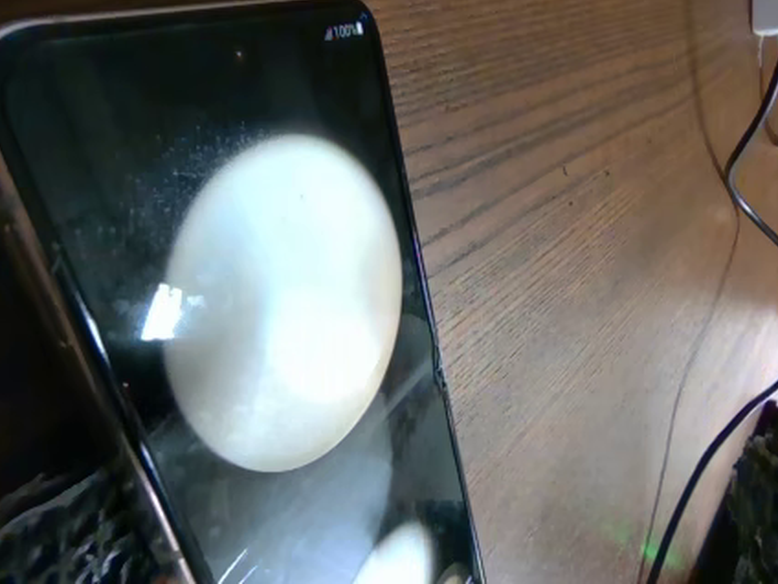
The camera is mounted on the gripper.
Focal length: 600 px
- What is the current distance between the fingertips and the phone (metres)? Round it. Number only.
= 0.06
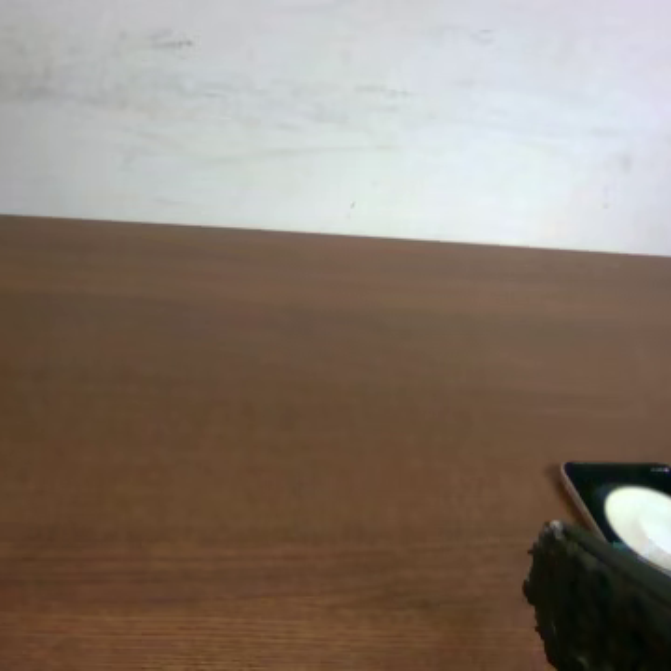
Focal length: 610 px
- What is the current distance between the fingertips and the phone (metres)? Round it. Number only.
= 0.32
